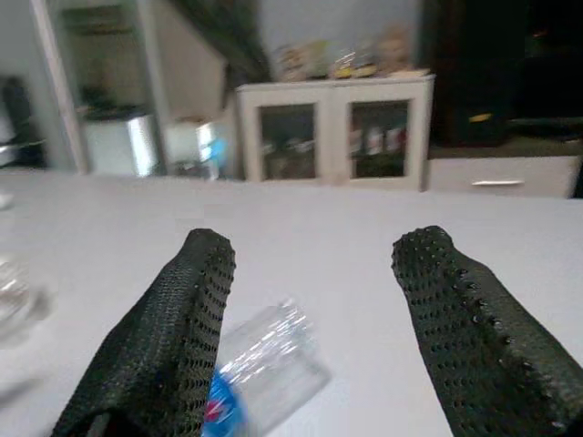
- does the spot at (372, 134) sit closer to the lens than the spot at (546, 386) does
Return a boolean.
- false
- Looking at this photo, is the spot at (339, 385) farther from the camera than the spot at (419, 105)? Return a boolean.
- false
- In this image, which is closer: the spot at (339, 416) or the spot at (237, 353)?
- the spot at (339, 416)
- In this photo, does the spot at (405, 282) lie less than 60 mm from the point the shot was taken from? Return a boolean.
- false
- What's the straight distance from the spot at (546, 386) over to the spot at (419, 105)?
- 1131 mm
